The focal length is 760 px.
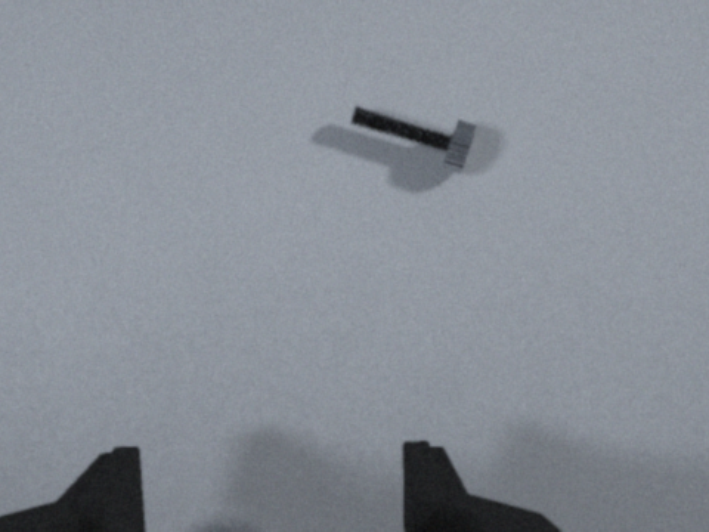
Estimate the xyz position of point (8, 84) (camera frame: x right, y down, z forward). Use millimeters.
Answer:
(-102, -53, 223)

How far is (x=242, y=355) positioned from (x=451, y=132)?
8.7 cm

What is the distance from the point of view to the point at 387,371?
20.8 centimetres

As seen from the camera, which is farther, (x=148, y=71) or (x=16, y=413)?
(x=148, y=71)

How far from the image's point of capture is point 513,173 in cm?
22.1

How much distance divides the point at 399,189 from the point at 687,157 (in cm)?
8.4

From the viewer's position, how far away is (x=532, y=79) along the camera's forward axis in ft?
0.745

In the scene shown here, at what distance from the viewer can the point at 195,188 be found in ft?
0.715

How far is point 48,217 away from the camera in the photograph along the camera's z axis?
0.215 metres

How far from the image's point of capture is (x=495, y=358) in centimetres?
20.9

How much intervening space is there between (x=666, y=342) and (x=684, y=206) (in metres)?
0.040

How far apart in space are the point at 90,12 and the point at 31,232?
2.73 inches

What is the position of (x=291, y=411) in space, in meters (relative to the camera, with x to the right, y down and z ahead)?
(-0.017, 0.039, 0.205)

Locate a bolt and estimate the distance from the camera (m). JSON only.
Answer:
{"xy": [421, 136], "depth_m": 0.213}

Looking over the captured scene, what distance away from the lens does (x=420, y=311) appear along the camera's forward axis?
0.695 ft

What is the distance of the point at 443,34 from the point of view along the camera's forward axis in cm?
23.0
